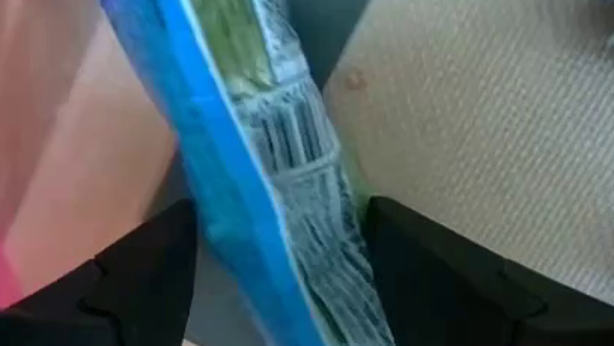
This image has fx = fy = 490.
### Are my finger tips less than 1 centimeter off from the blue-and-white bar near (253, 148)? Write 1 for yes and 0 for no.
0

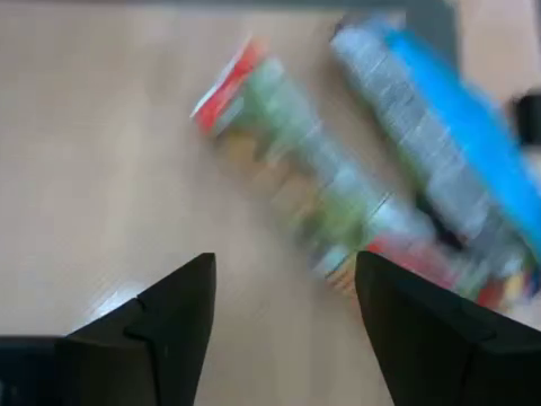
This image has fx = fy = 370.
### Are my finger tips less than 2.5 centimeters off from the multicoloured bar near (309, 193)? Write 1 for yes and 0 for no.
0

